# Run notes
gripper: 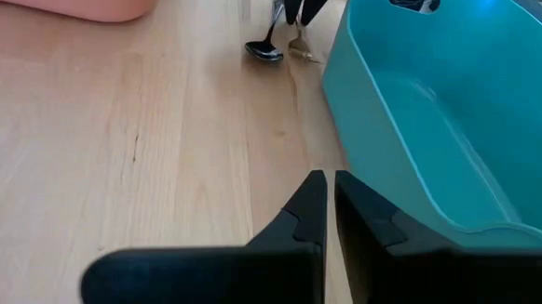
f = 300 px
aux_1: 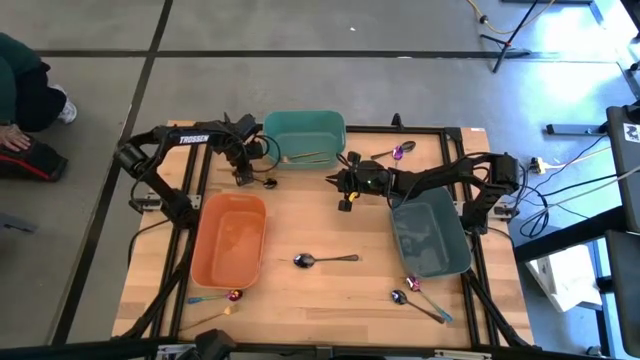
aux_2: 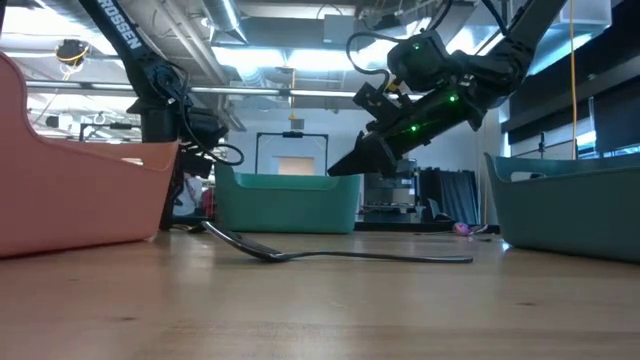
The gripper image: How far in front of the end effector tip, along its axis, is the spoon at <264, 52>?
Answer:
20.5 centimetres.
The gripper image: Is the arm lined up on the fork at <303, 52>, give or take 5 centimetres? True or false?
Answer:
True.
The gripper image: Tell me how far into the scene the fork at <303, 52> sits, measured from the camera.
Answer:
32.8 centimetres.
